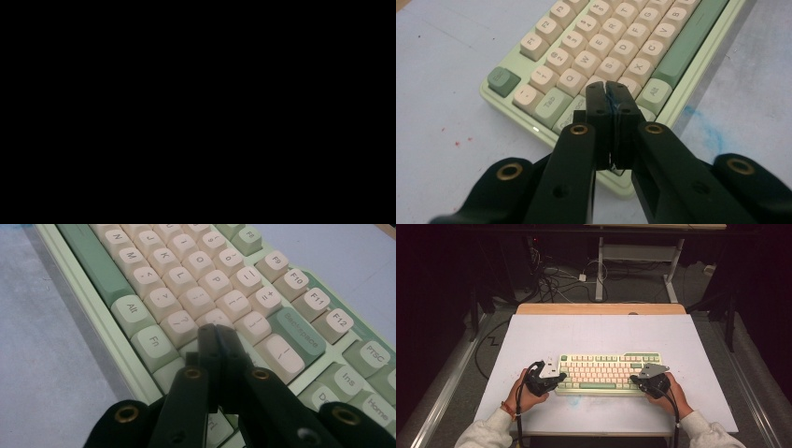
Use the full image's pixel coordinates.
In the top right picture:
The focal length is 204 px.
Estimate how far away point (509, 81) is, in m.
0.15
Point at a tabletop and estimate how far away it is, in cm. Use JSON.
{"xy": [704, 126], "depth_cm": 14.9}
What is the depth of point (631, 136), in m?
0.08
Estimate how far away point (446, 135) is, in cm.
18.3
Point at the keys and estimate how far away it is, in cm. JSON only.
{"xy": [601, 66], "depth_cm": 14.9}
